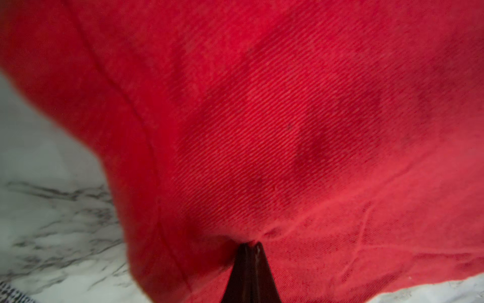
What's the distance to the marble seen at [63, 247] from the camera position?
7.4 cm
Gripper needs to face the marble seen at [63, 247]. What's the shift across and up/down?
Left 8.1 cm / up 2.0 cm
